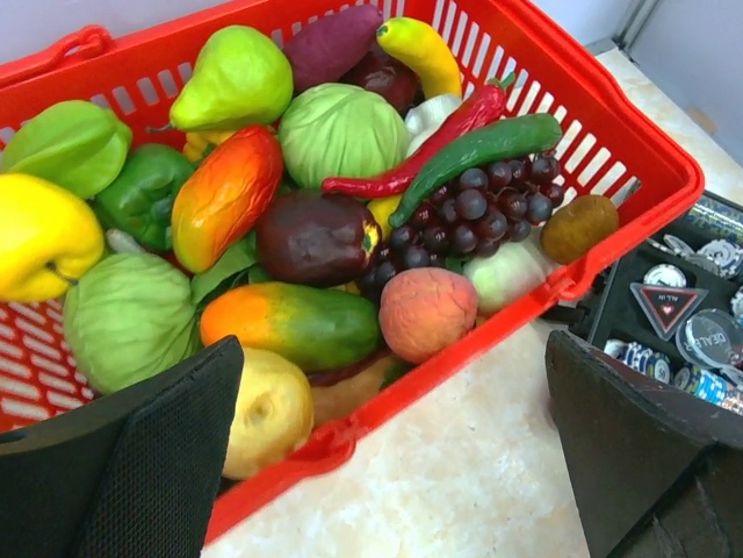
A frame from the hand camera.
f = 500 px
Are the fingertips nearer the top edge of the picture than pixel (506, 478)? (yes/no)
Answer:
yes
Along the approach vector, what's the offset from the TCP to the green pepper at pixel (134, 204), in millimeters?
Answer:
178 mm
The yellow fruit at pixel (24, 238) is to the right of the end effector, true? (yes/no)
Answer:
no
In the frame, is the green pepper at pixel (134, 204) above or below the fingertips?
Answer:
above
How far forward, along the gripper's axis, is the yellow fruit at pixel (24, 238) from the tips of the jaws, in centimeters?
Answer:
11.8 cm
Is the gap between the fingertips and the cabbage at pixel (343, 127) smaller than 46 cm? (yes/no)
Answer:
yes
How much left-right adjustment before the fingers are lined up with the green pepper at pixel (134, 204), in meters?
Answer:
left 0.181 m
